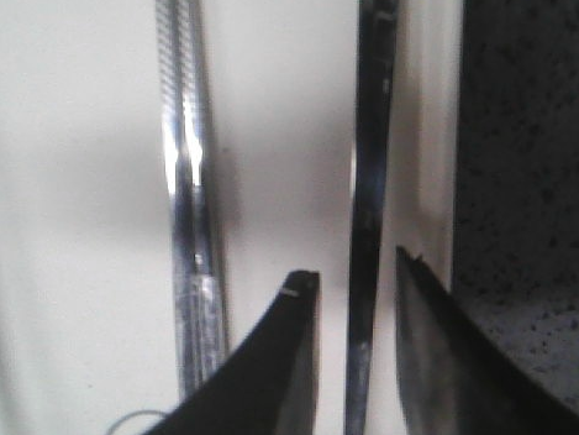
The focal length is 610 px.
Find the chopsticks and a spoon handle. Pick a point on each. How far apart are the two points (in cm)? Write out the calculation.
Chopsticks: pixel (187, 113), depth: about 13.2 cm
Spoon handle: pixel (378, 88), depth: about 13.0 cm
Offset across the image: about 4.2 cm
Depth offset = 13.2 - 13.0 = 0.2 cm
Straight-line distance = sqrt(offset across the image^2 + depth offset^2) = sqrt(4.2^2 + 0.2^2) = 4.2 cm
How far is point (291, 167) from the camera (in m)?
0.136
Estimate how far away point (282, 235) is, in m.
0.141
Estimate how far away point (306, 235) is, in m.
0.140
